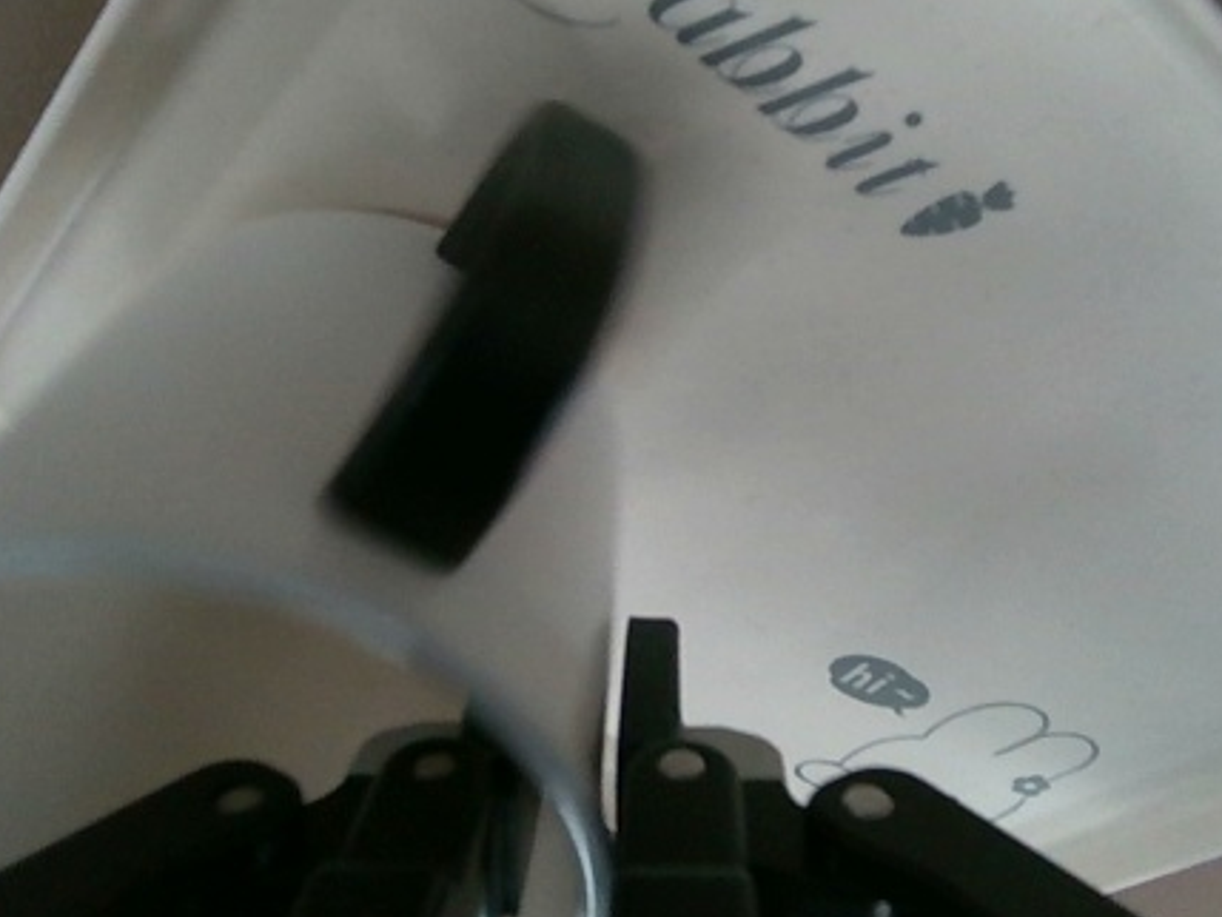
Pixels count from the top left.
Q1. Which half of the picture (right or left) would you mask so that the part of the tray @ 1103,354 stays visible?
A1. left

Q2. After flipping this image so top swaps with bottom, is the tray @ 1103,354 on the left or right?
A2. right

